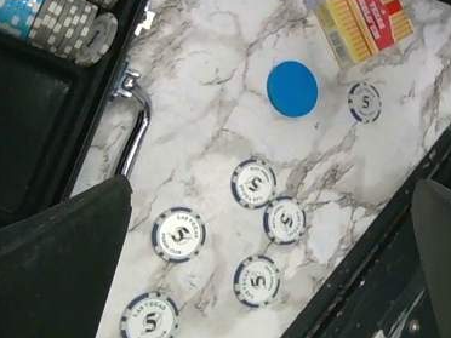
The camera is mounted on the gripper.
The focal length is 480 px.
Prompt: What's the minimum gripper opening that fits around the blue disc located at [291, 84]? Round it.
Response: Roughly 5 cm.

